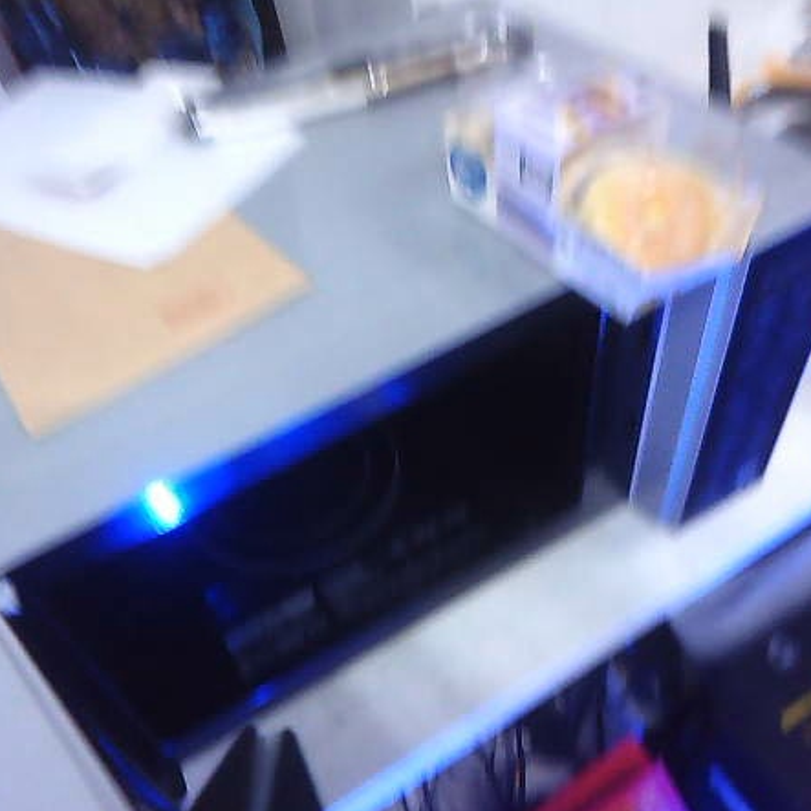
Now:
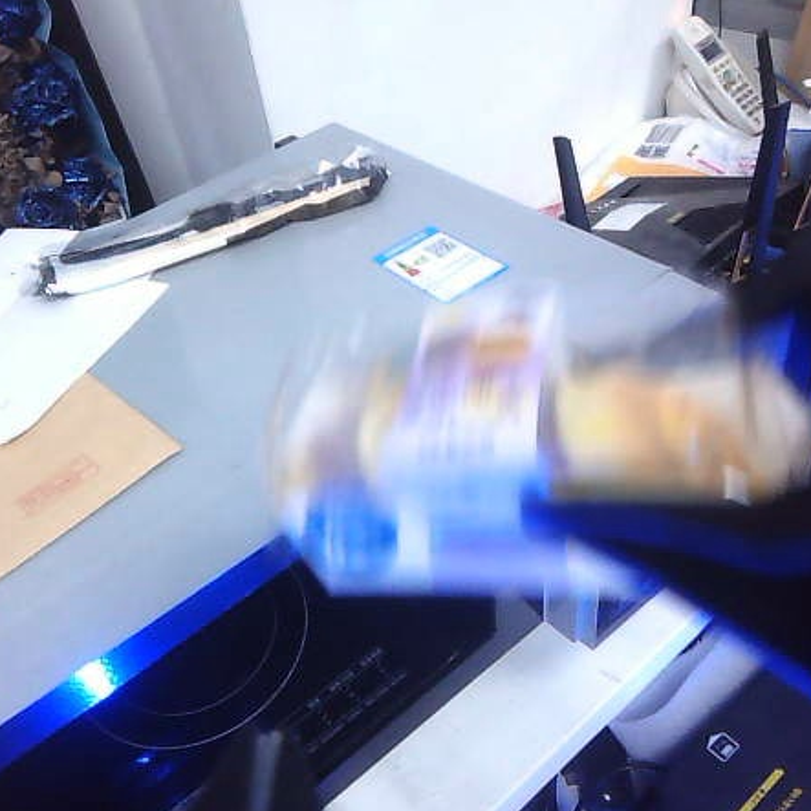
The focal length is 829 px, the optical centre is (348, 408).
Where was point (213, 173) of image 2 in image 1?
[344, 40]
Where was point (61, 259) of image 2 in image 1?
[205, 104]
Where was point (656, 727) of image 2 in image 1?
[718, 631]
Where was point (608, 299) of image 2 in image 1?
[746, 185]
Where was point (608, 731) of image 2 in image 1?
[668, 626]
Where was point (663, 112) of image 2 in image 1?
out of view
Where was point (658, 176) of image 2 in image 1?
[807, 90]
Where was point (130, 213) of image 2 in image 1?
[264, 71]
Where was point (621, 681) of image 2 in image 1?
[693, 574]
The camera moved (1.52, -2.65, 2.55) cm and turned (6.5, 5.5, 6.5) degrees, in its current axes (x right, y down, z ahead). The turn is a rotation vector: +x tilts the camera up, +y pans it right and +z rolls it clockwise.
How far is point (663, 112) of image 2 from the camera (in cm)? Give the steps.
Match in image 1: out of view, so can't triangulate
Depth by eye: about 104.1 cm
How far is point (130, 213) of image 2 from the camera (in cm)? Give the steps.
Match in image 1: (264, 71)
Lens distortion: small
Without the rotation = (264, 71) rotated by (-6.5, -5.5, -6.5) degrees = (156, 187)
Shift in x = 156 - 130 = 26 px
Pixels from centre = 156 - 348 = -192 px
Depth = (focal length * move right - pixels from centre * move ahead) / shift = (829 * 1.52 - (-192) * 2.55) / 26 = (1260.08 - (-489.6)) / 26 = 1749.68 / 26 = 67.3 cm
